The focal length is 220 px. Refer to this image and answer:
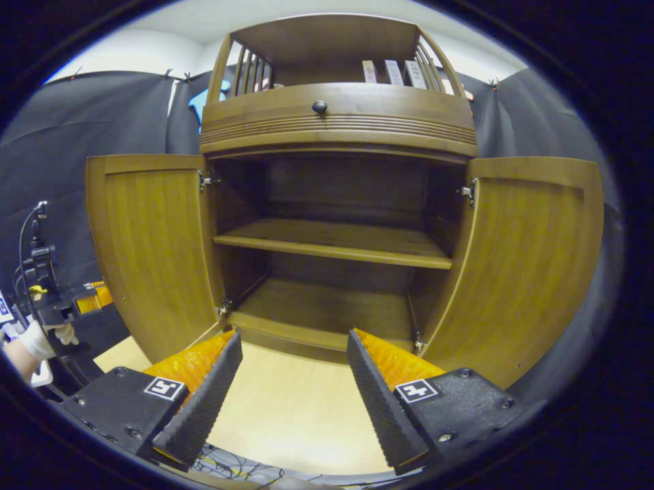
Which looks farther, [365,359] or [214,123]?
[214,123]

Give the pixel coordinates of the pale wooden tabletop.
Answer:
[281, 415]

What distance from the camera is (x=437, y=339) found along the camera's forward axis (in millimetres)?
389

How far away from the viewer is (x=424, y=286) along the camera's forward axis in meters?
0.581

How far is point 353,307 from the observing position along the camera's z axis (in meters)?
0.703

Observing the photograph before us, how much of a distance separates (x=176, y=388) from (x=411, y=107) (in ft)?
1.582

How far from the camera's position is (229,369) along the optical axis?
0.103m

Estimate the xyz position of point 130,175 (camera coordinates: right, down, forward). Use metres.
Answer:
(-0.330, -0.142, 0.239)

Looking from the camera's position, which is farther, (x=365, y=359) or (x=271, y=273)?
(x=271, y=273)

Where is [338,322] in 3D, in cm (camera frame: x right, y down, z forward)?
(4.1, 26.2, 61.0)

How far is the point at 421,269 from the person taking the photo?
0.648m

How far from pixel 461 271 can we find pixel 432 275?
182 mm

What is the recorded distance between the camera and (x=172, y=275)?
0.371 metres

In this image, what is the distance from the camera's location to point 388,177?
693mm

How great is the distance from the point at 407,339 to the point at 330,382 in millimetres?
247

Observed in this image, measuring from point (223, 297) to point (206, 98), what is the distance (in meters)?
0.637

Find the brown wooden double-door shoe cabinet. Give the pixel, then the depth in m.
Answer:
[335,116], 0.335 m

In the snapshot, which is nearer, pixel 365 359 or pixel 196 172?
pixel 365 359

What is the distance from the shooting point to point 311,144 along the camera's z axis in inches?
14.28
